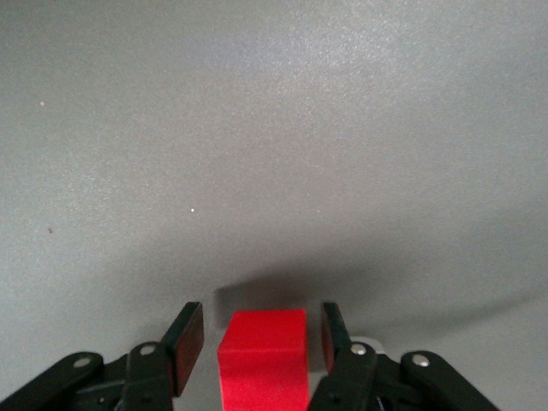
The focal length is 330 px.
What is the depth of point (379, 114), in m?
0.149
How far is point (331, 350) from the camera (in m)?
0.121
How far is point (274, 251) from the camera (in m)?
0.158
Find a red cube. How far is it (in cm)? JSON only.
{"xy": [263, 360], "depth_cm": 12.0}
